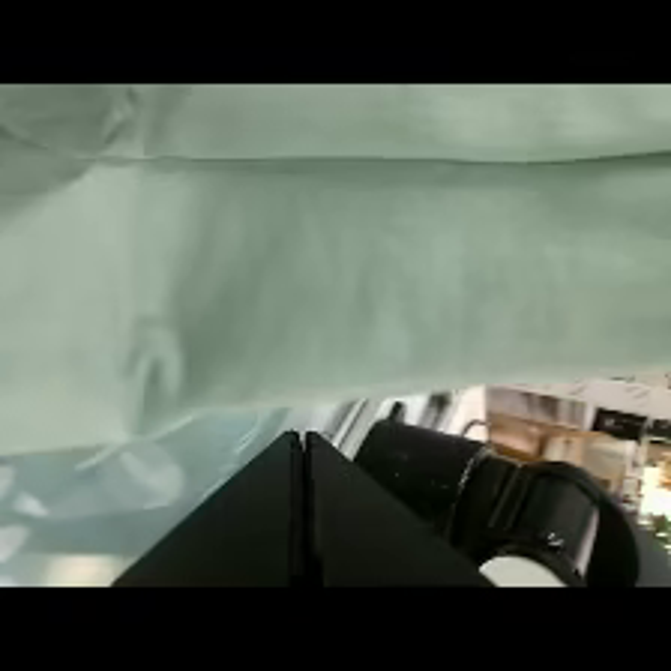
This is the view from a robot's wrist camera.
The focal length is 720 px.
less depth (pixel [456, 450] vs pixel [193, 444]): Pixel [193, 444].
pixel [408, 450] distance from viewpoint: 17.8 in.
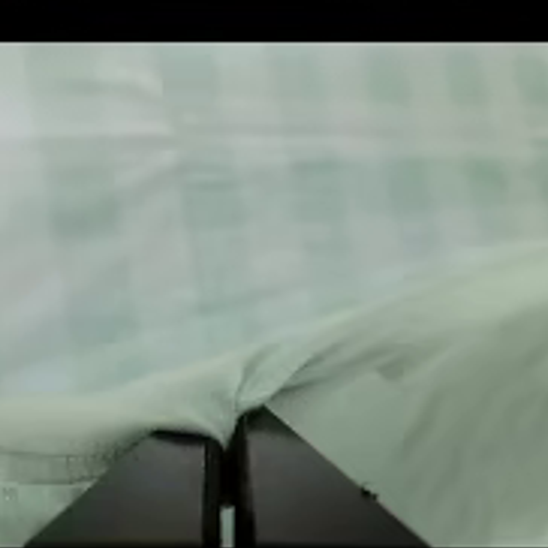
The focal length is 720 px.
less depth (pixel [395, 149] vs pixel [40, 338]): Pixel [40, 338].
pixel [380, 275] distance from viewpoint: 19.0 in.
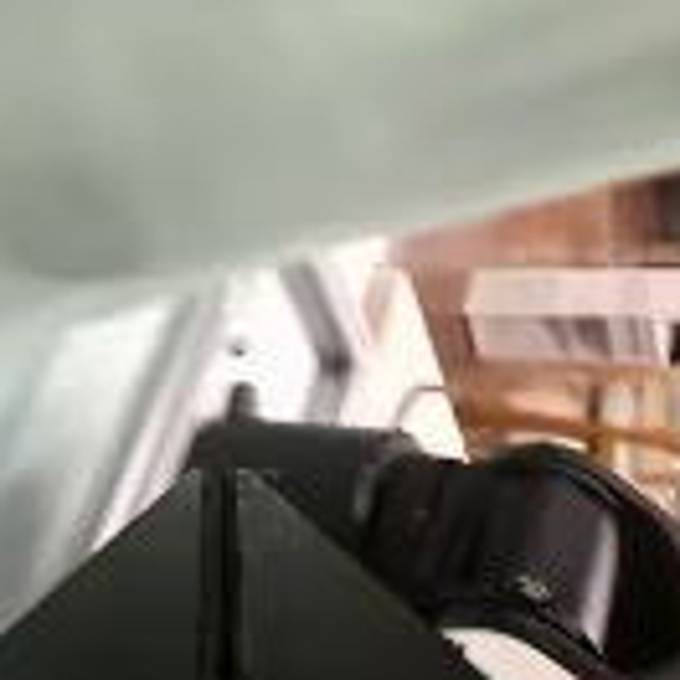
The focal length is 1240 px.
pixel [316, 461] distance from viewpoint: 16.4 in.
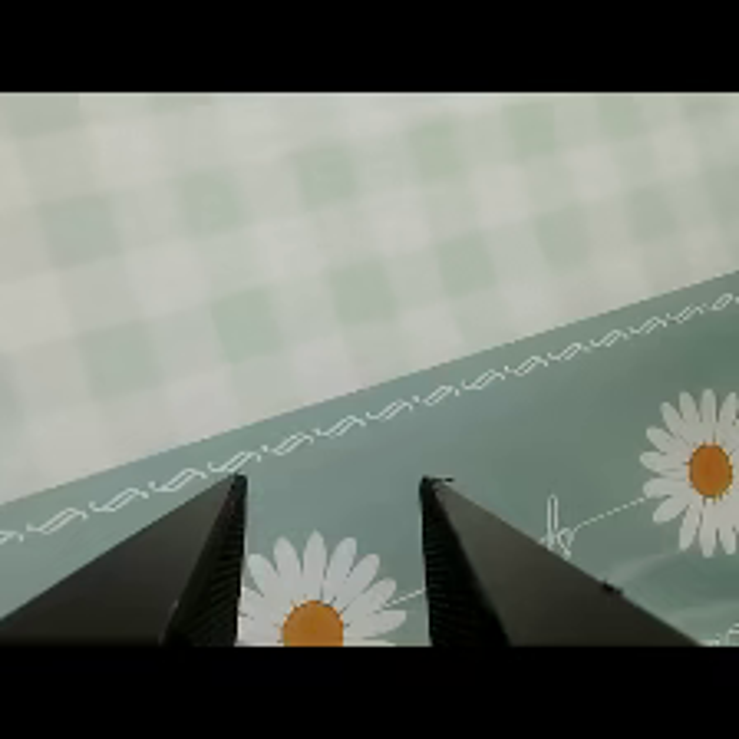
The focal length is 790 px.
pixel [24, 456] distance from viewpoint: 17.0 in.
